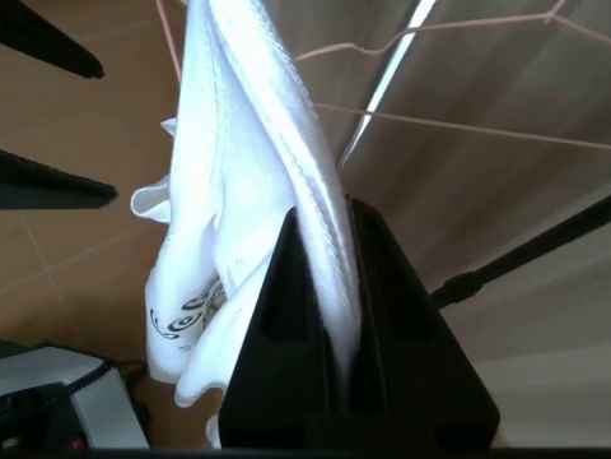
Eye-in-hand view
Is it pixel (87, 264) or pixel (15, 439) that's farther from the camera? Pixel (87, 264).
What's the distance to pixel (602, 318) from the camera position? About 70.2 cm.
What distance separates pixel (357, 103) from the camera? About 92.9 cm.
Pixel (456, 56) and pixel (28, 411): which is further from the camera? Pixel (28, 411).
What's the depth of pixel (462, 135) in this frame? About 74.2 cm.
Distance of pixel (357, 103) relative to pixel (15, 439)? About 100.4 cm.
